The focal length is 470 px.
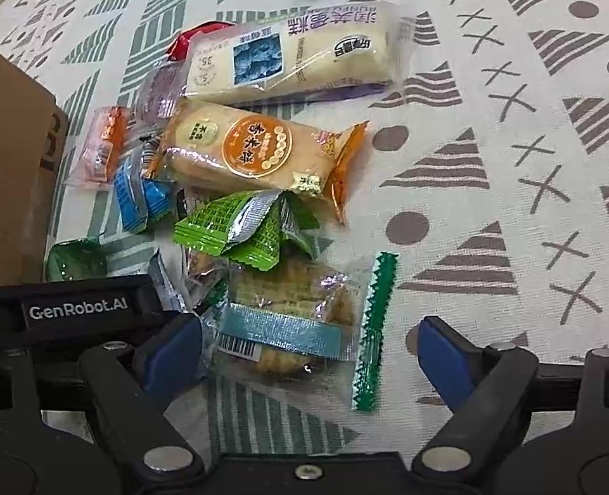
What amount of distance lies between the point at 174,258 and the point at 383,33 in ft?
0.502

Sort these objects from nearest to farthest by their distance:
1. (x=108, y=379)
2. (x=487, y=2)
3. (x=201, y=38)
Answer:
(x=108, y=379) → (x=487, y=2) → (x=201, y=38)

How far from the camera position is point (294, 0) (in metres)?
0.287

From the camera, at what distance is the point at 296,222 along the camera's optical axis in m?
0.202

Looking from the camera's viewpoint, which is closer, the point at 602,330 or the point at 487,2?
the point at 602,330

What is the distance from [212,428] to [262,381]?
0.109 ft

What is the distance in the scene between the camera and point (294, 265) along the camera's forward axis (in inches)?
7.53

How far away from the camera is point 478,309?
0.171m

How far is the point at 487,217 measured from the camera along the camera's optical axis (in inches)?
7.14

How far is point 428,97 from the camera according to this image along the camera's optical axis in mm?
212

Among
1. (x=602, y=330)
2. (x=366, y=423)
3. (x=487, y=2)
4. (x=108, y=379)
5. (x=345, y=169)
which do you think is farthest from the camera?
(x=487, y=2)

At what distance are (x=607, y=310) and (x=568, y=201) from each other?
0.154 feet

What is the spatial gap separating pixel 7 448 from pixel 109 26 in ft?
1.389

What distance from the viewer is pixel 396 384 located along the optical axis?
17.6 centimetres

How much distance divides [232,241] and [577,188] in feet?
0.453

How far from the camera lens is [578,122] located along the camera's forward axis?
0.577 feet

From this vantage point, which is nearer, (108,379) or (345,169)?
(108,379)

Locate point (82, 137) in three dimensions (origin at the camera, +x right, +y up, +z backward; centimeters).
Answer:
(-16.5, 7.8, -31.6)

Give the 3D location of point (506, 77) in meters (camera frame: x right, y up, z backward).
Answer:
(0.096, 0.079, -0.199)

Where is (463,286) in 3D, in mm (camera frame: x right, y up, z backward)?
(62, -16, -176)

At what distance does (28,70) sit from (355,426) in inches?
18.94

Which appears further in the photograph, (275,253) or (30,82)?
(30,82)

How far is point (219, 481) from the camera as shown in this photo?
5.6cm
